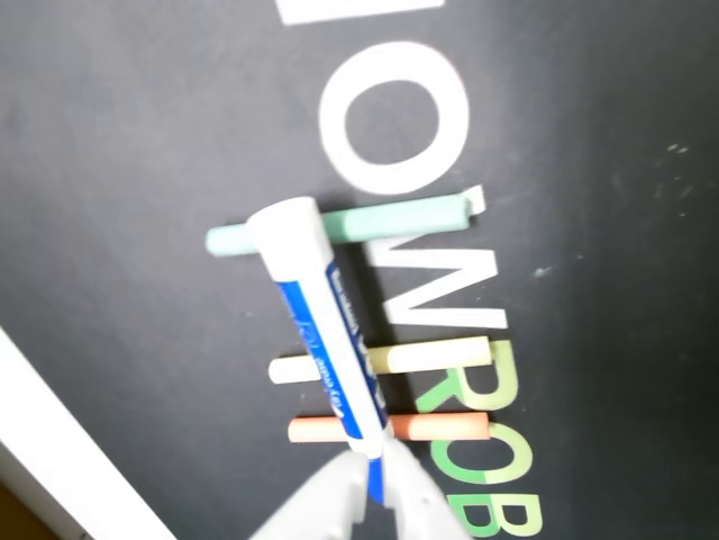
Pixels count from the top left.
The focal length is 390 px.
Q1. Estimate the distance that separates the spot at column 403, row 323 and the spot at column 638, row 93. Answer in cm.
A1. Close to 9.0 centimetres.

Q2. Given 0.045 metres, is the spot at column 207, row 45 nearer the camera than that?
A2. Nope

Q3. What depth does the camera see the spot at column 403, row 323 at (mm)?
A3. The depth is 137 millimetres.

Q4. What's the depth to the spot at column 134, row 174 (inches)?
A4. Approximately 5.1 inches.

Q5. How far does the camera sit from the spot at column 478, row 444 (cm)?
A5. About 15.9 centimetres from the camera.

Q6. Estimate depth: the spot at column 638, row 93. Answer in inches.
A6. That's 3.7 inches.

